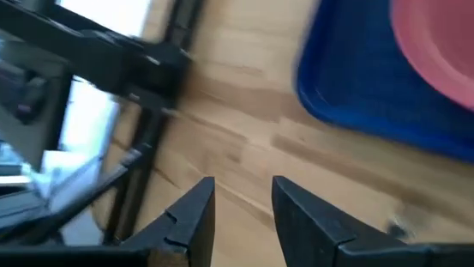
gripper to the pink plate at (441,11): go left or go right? right
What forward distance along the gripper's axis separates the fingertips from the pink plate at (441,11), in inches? approx. 8.2 inches
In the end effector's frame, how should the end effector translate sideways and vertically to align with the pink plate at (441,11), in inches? right 8.3 inches and up 3.1 inches
